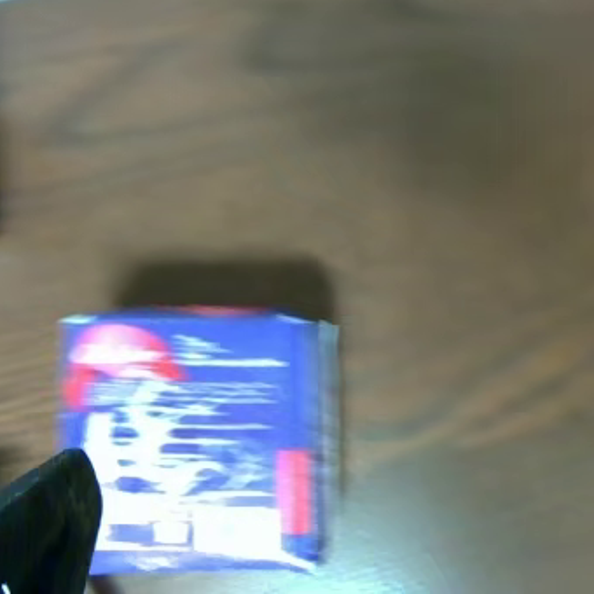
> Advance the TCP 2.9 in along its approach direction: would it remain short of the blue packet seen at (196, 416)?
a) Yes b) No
a)
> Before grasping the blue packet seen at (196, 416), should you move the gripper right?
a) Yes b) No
b)
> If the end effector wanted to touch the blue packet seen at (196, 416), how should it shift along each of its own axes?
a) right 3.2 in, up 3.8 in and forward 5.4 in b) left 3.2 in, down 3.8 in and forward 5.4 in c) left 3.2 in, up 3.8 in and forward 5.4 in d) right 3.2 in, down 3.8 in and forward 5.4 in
b)
